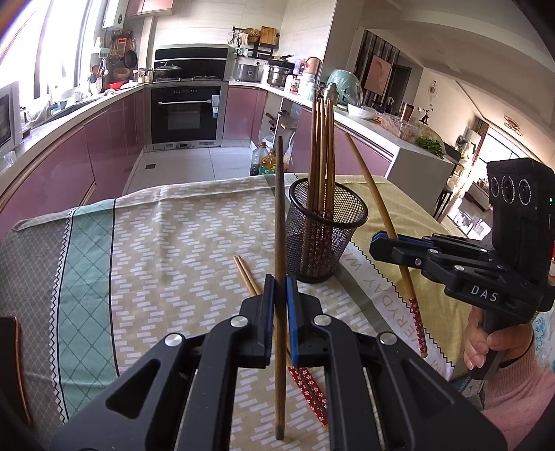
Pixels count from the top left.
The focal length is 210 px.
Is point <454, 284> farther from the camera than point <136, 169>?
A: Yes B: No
B: No
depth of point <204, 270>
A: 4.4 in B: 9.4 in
B: 9.4 in
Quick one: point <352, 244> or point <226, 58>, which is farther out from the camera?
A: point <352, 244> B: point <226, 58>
B: point <226, 58>
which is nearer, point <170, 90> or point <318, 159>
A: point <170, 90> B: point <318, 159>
B: point <318, 159>
